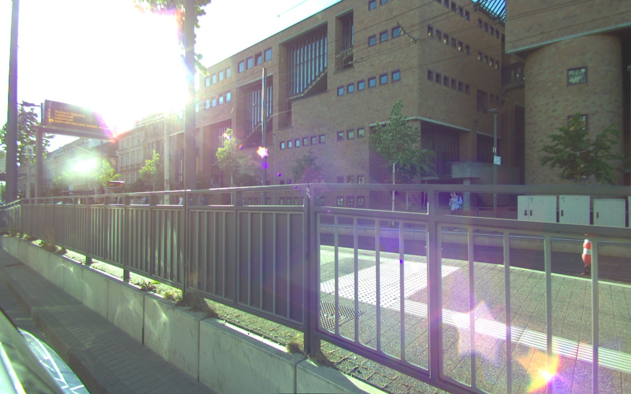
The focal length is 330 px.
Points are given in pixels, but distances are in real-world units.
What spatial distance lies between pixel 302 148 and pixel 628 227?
28.6 m

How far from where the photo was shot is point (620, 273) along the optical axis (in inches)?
248

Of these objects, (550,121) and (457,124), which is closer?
(550,121)

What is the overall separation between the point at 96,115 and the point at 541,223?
47.5 feet

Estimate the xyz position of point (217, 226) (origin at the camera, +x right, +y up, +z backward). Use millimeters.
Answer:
(-5628, -1781, -19713)

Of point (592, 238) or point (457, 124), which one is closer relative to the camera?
point (592, 238)

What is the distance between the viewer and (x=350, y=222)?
17024mm

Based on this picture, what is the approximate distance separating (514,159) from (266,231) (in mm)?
33775

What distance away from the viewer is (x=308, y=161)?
102ft

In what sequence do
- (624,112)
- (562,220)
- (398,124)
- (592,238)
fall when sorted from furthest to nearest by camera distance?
(624,112) > (398,124) > (562,220) > (592,238)

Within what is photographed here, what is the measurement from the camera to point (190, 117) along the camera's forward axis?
3.11 metres

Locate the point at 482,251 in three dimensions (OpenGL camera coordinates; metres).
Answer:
(4.84, -1.54, -9.24)

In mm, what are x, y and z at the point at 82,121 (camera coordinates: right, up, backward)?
(-6006, 1898, -8634)

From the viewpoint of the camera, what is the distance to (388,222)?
1565 cm

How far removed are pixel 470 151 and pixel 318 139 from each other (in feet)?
49.9

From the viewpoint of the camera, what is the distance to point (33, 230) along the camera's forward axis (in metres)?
7.30

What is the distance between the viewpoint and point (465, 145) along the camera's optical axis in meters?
33.0

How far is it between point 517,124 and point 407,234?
126 feet

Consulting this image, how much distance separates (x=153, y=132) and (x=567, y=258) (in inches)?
2576

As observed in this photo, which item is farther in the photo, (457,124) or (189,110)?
(457,124)

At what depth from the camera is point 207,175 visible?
146ft

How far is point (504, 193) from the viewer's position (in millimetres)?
32288

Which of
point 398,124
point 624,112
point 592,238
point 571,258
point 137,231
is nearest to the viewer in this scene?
point 137,231
